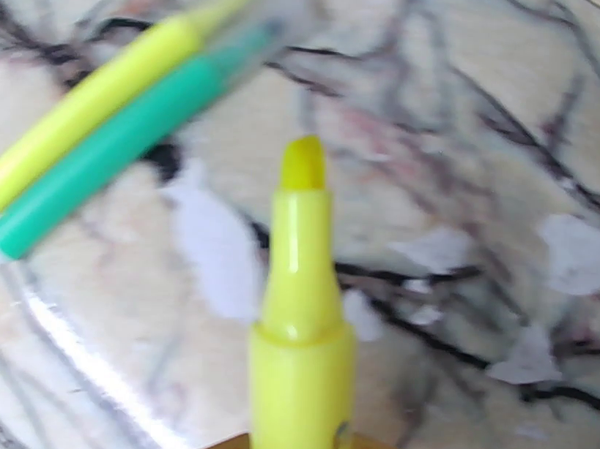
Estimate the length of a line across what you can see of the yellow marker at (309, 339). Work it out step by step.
True span ≈ 1.4 cm
Edges: (250, 339), (354, 339)
Span in pixels = 354 - 250 = 104 px
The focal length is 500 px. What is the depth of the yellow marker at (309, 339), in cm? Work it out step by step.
Depth = focal length × true span / span in pixels = 500 × 1.4 / 104 = 6.7 cm
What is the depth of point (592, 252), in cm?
13.5
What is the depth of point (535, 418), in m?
0.126
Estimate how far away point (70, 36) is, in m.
0.162
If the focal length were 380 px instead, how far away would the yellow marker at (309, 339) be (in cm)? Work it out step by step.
Depth = focal length × true span / span in pixels = 380 × 1.4 / 104 = 5.1 cm
